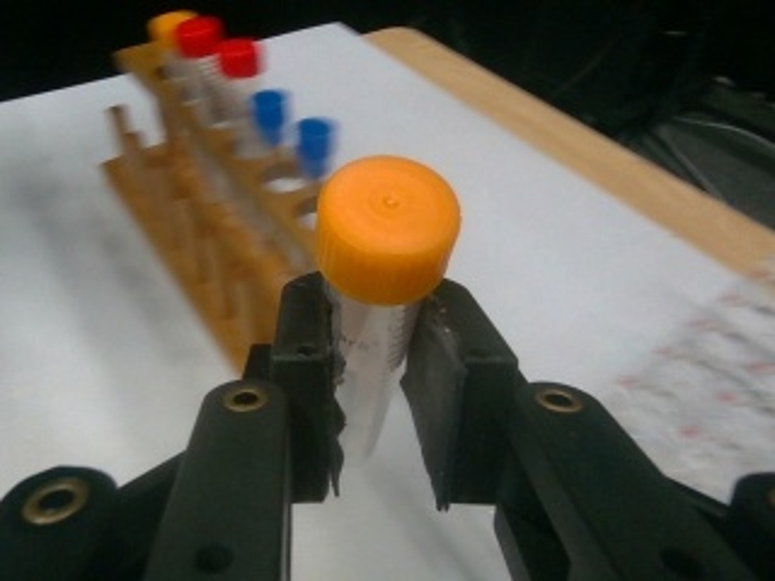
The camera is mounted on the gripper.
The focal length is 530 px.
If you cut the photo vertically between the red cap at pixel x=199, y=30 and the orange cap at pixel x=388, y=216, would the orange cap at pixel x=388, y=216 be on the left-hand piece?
no

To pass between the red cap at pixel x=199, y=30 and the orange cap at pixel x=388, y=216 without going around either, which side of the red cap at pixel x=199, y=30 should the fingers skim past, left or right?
right

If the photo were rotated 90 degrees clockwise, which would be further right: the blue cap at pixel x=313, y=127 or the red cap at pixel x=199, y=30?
the red cap

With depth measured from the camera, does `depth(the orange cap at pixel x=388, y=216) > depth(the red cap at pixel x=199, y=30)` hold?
no

